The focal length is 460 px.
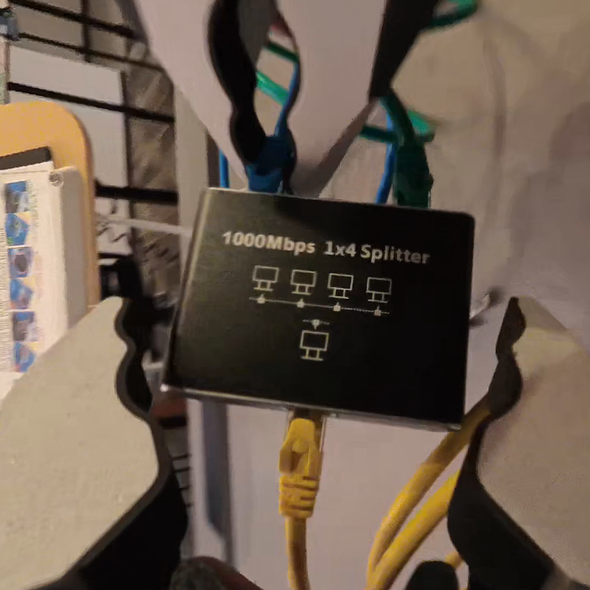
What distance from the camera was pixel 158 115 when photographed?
163.6 centimetres

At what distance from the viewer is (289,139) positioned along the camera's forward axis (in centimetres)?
15.1

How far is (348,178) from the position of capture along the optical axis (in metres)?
0.33

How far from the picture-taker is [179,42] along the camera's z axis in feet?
0.41

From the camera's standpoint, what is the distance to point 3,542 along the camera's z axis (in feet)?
0.20

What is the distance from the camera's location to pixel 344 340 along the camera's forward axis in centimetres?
11.4

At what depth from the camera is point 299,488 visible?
111 millimetres

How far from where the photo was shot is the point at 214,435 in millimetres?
615
